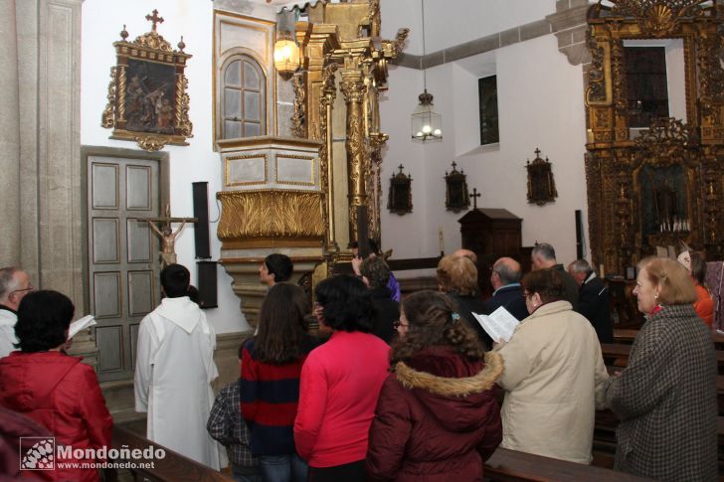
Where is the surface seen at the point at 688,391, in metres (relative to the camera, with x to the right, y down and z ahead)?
(1.45, 0.67, 2.99)

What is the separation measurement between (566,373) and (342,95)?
7.00m

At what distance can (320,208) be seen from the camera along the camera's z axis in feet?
24.6

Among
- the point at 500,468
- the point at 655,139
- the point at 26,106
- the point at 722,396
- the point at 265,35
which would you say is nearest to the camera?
the point at 500,468

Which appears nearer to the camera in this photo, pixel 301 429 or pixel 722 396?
pixel 301 429

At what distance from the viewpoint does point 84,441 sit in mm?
2750

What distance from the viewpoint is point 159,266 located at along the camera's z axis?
757cm

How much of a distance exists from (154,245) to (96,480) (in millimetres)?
4935

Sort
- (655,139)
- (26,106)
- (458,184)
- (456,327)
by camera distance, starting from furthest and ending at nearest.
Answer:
(458,184)
(655,139)
(26,106)
(456,327)

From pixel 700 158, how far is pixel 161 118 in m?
10.8

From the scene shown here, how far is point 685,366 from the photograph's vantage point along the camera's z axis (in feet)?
9.73

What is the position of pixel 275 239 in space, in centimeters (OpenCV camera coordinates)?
(-91, -2, 714)

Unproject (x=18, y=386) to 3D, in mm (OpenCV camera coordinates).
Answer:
(-1362, 575, 2670)

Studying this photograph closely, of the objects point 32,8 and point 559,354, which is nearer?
point 559,354

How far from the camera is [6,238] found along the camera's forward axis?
5.86 m

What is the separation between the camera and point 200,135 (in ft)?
25.9

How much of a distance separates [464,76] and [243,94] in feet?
30.2

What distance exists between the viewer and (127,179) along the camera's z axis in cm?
738

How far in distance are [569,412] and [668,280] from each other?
2.52 feet

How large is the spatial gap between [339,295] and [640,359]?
1.38 meters

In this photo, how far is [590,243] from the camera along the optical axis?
13570 millimetres

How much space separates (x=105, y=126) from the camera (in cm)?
712

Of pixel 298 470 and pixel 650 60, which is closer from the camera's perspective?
pixel 298 470
